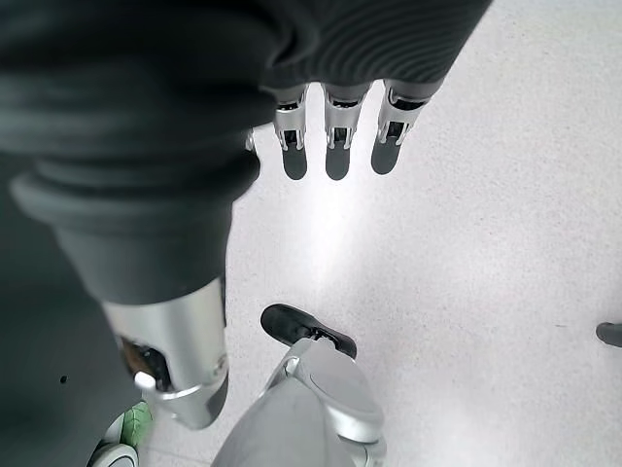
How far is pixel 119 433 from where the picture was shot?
0.58 m

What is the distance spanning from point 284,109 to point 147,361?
119 mm

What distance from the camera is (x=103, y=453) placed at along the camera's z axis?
51.9 cm

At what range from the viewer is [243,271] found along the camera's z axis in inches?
24.41

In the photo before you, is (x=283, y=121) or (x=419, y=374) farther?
(x=419, y=374)

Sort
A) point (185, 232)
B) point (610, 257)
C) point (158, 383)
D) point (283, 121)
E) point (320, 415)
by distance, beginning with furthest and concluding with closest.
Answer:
point (610, 257) > point (320, 415) > point (283, 121) > point (158, 383) > point (185, 232)

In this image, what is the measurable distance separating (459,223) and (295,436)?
19.38 inches

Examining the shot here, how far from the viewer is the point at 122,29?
42mm

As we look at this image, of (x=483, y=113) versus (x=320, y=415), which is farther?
(x=483, y=113)

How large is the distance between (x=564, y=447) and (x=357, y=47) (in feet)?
2.40

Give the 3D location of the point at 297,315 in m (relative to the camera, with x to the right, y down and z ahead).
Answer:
(0.003, 0.126, 0.571)

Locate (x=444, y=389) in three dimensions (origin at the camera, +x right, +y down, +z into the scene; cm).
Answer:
(26.5, 25.2, 55.1)

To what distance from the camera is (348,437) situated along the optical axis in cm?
27.4

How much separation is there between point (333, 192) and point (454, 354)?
14.65 inches

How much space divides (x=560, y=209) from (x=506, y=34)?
0.36m

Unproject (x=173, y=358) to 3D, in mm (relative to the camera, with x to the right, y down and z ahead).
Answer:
(-32, 29, 81)

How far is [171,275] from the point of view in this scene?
6.8 centimetres

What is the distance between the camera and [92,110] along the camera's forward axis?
0.148 ft

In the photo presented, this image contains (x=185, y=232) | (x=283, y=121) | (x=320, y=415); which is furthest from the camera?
(x=320, y=415)

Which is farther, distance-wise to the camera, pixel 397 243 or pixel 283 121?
pixel 397 243

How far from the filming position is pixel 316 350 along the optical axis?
0.37 metres

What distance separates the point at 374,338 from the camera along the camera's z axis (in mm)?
576

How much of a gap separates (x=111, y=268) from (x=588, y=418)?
0.75m
